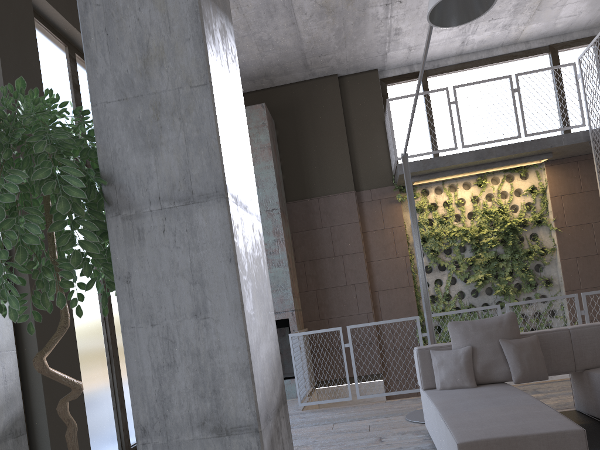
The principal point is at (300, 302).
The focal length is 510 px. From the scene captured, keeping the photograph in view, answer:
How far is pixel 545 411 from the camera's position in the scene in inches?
120

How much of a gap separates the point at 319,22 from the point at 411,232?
3.49m

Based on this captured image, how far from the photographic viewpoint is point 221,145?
5.28ft

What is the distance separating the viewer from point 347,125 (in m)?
8.64

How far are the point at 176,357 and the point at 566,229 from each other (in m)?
8.07

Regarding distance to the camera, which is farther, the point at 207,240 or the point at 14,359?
the point at 14,359

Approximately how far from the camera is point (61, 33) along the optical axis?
5004 mm

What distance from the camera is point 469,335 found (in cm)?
416

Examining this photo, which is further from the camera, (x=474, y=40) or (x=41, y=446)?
(x=474, y=40)

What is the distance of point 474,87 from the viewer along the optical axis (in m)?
8.51

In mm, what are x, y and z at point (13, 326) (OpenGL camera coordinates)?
(-2051, -174, -3683)

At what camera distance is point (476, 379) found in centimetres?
413

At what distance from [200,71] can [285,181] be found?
7.15 meters

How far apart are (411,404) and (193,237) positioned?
16.2 feet

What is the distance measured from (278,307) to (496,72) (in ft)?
17.4

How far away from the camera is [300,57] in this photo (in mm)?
7833

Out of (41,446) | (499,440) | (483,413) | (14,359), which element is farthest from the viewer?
(41,446)

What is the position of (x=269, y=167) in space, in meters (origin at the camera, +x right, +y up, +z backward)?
(-0.46, 2.06, -7.86)

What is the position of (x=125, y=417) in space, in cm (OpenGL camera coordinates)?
(-173, -114, -507)

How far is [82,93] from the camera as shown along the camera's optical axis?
17.4 ft

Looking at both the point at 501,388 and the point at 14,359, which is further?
the point at 501,388

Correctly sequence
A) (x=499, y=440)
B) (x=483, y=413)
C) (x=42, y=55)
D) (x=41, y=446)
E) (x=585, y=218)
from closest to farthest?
1. (x=499, y=440)
2. (x=483, y=413)
3. (x=41, y=446)
4. (x=42, y=55)
5. (x=585, y=218)

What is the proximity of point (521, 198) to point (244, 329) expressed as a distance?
7976mm
